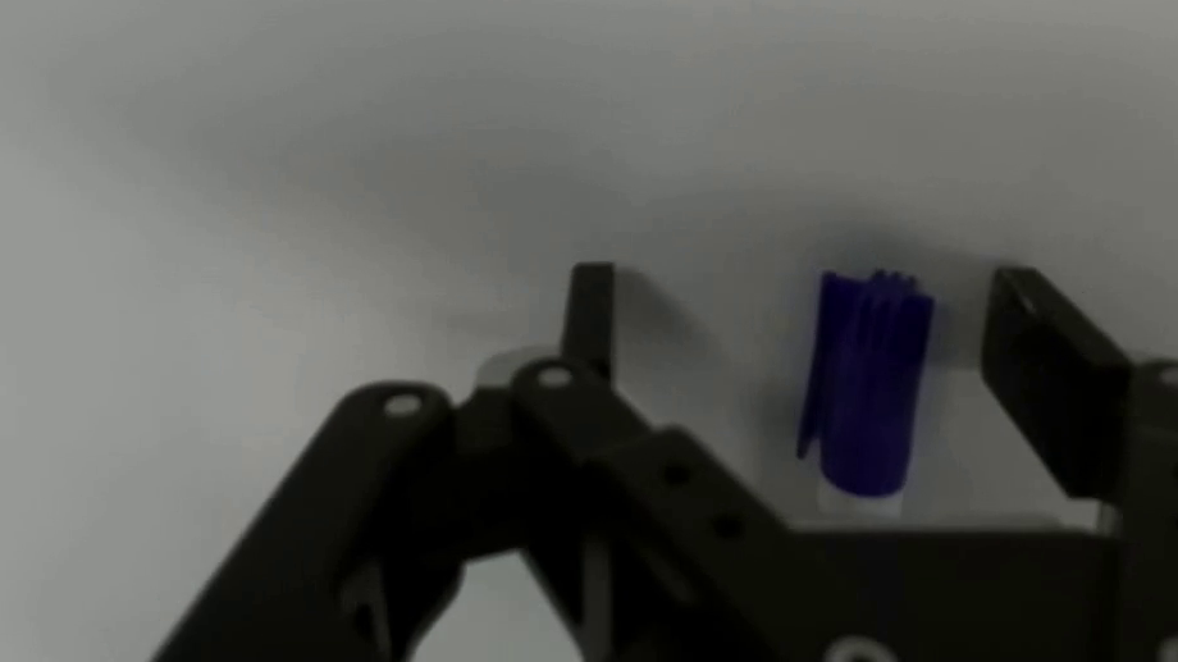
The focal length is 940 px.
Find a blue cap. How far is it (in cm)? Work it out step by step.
Position in the image: (872, 311)
Endpoints: (847, 492), (880, 272)
Apparent size = sqrt((880 - 847)^2 + (492 - 272)^2) = 222 px
True size ≈ 3.9 cm
Distance = focal length * true size / apparent size = 940 * 3.9 / 222 = 16.5 cm
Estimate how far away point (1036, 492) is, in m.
0.173
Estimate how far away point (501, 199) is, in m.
0.166
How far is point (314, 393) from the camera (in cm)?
18.3
